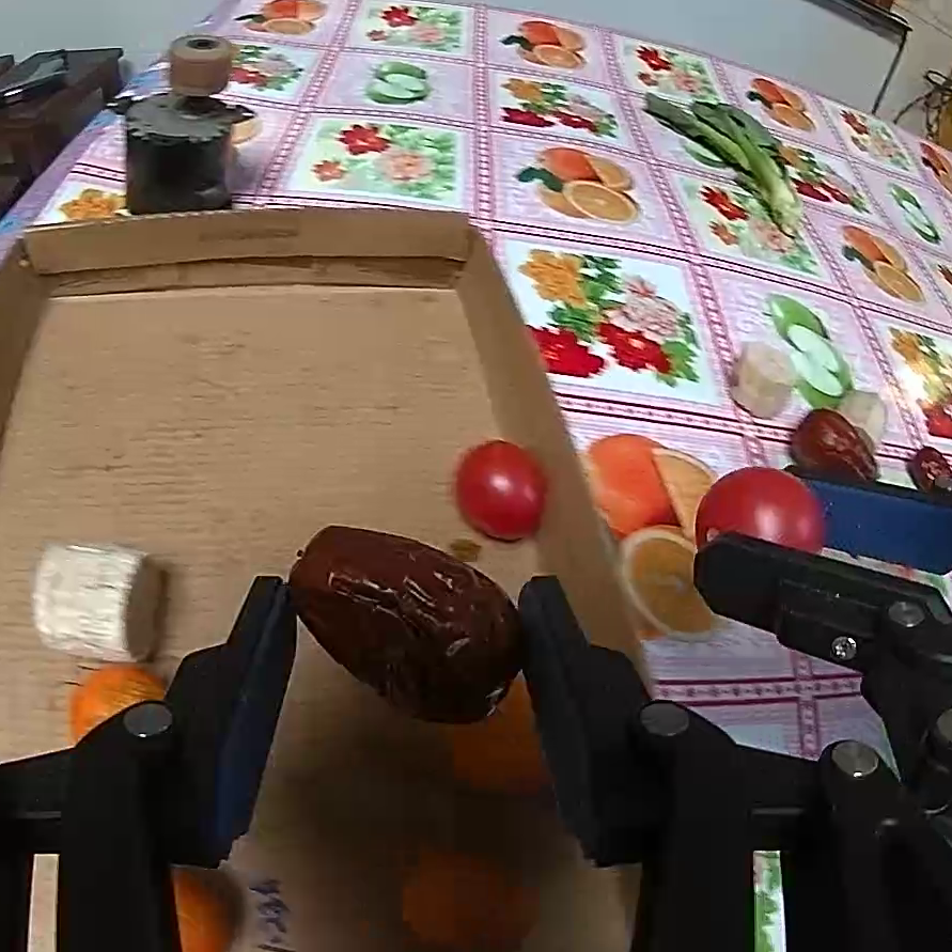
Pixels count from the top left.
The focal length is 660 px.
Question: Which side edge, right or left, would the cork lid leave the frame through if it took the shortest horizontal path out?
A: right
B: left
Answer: B

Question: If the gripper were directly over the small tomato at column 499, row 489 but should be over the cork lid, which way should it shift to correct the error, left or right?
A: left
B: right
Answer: A

